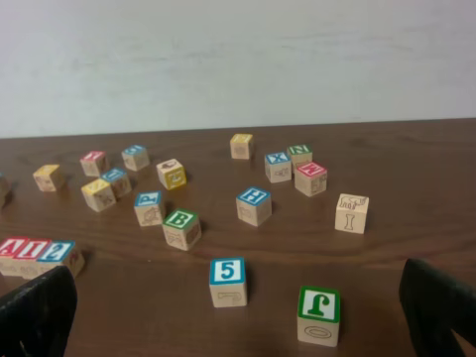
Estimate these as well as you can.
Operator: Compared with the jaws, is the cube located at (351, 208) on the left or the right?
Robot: right
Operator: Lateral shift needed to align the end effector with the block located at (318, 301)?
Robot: right: 66 millimeters
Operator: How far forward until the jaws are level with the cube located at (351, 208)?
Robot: roughly 217 millimeters
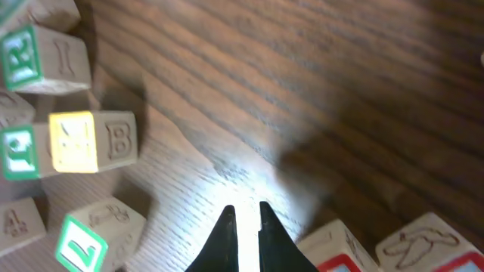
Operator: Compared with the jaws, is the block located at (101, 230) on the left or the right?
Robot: left
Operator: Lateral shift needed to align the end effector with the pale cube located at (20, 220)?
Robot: left: 152 millimeters
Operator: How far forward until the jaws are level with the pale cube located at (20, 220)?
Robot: roughly 56 millimeters
